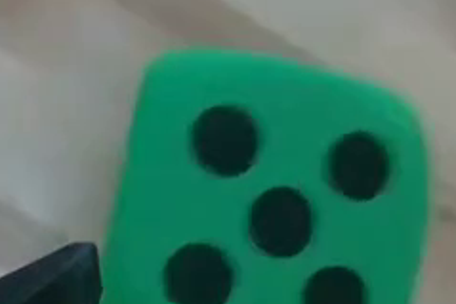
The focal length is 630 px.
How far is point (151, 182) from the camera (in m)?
0.14
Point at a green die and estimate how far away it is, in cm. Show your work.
Position in the image: (264, 249)
Endpoints: (121, 190), (418, 257)
Size in pixels = √((418 - 121)² + (257 - 190)²) = 304 px
Real size ≈ 7.4 cm
Depth = focal length · real size / size in pixels = 630 · 7.4 / 304 = 15.3 cm
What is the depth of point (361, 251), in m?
0.15
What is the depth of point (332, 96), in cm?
15.1
